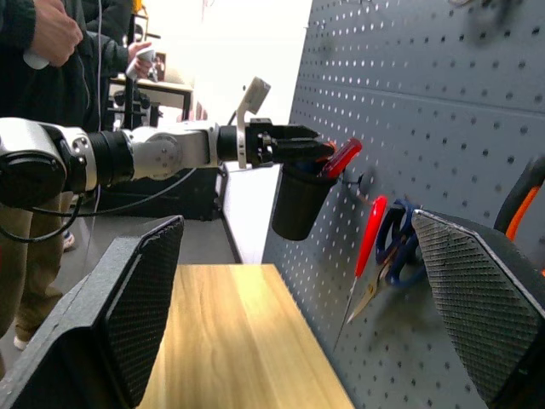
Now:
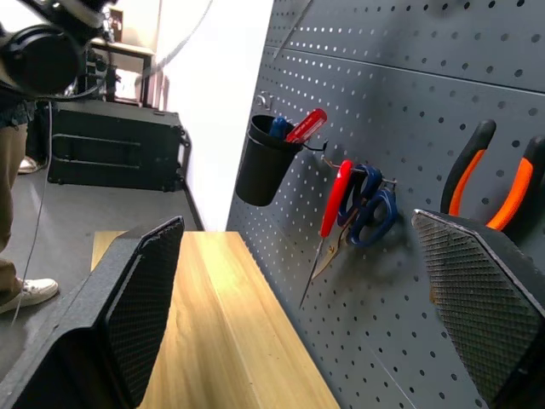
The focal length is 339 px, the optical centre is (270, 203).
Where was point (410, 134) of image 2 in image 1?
[452, 167]
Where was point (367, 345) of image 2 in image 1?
[415, 396]
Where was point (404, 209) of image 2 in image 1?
hidden
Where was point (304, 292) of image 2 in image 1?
[340, 329]
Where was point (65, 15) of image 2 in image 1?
moved
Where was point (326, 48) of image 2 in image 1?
[358, 81]
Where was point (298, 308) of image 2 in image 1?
[336, 347]
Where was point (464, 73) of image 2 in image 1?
[508, 104]
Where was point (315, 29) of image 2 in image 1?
[347, 63]
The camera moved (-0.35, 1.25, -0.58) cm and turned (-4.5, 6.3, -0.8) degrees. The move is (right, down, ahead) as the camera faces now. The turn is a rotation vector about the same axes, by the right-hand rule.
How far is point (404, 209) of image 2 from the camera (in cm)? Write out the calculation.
Match in image 1: hidden, so can't triangulate
Estimated depth ≈ 34.5 cm
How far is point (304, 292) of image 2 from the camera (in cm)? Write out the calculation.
Match in image 1: (340, 329)
Lens distortion: small
Corrected for the turn = (340, 329) rotated by (4.5, -6.3, 0.8) degrees = (299, 298)
Parallax in y = 298 − 292 = 6 px, too small to triangulate
Estimated depth ≈ 52.3 cm
